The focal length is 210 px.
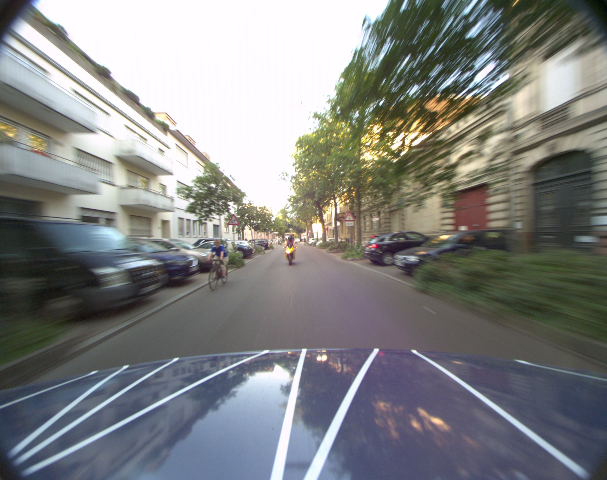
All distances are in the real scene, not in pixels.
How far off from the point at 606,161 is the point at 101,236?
14442 millimetres

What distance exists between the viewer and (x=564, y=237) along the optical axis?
8.01m

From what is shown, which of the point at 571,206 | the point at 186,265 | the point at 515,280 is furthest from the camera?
the point at 571,206

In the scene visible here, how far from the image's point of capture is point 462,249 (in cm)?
655

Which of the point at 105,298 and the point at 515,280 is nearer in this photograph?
the point at 105,298

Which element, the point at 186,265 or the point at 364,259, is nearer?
the point at 186,265

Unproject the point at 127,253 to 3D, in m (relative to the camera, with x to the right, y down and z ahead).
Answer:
(-4.50, 0.28, 5.41)

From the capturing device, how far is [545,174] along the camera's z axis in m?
9.24

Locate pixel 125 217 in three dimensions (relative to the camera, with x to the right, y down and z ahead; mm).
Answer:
(-10621, -1470, 12661)

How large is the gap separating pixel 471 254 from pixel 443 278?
238 centimetres

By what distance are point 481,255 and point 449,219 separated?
30.2ft

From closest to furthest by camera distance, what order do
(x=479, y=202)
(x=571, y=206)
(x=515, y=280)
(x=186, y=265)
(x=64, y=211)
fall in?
(x=515, y=280) → (x=186, y=265) → (x=571, y=206) → (x=64, y=211) → (x=479, y=202)

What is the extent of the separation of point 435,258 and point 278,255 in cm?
1521

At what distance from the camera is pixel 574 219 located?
7.77 m

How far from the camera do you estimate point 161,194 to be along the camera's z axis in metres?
17.0

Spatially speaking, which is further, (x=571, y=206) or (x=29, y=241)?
(x=571, y=206)

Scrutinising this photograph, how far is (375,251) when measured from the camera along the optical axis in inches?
403

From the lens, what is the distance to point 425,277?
5.55m

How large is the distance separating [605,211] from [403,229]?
1319 centimetres

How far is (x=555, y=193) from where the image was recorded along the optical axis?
324 inches

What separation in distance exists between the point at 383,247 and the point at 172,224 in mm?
16512

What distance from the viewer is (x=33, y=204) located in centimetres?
822

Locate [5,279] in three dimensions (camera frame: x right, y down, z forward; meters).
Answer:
(-5.21, 0.64, 3.71)
